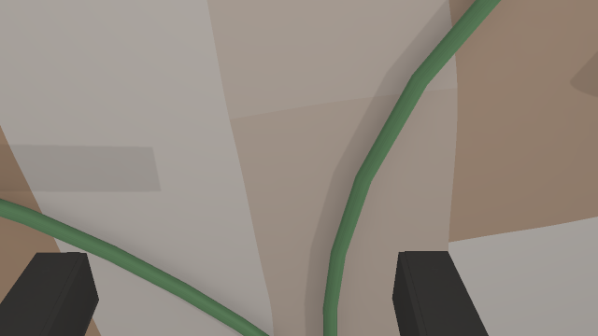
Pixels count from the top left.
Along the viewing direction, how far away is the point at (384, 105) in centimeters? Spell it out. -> fourteen centimetres
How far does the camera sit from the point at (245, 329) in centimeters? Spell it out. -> eighteen centimetres
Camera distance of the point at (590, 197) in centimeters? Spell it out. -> sixteen centimetres
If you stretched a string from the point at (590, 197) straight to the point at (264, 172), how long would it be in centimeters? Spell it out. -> ten centimetres
